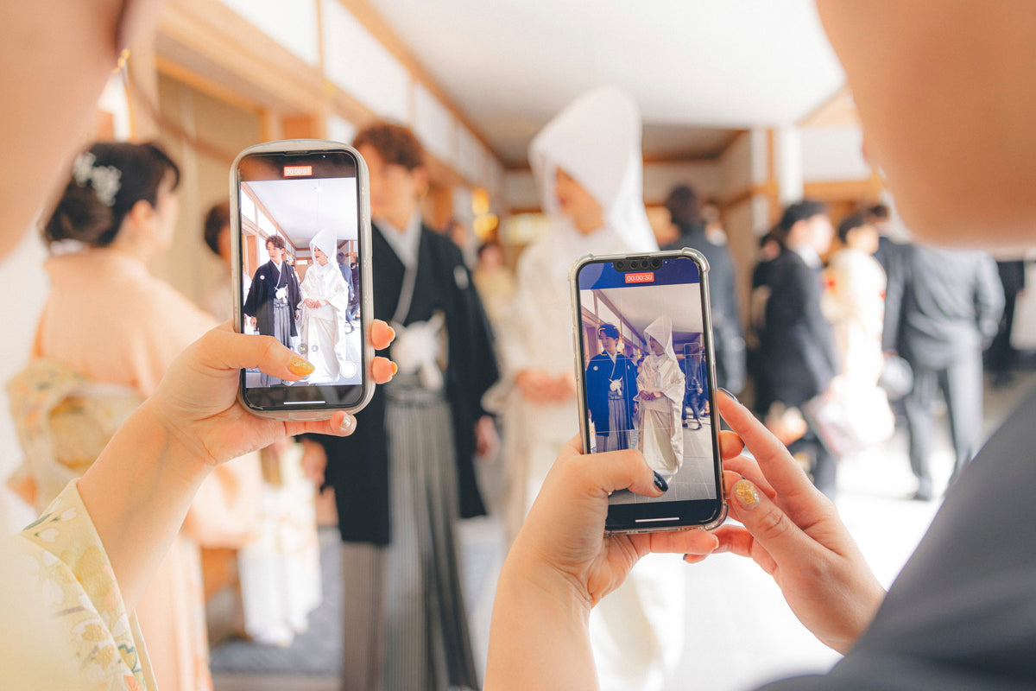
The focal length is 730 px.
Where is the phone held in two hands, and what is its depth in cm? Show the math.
Location: (651, 383)
Endpoints: (630, 256), (675, 529)
Size in pixels = √((675 - 630)² + (529 - 256)²) = 277 px
Actual size ≈ 15.0 cm
Depth = focal length × actual size / size in pixels = 730 × 15.0 / 277 = 39.5 cm
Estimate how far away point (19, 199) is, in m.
0.27
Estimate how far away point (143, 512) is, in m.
0.38
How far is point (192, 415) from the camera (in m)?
0.40
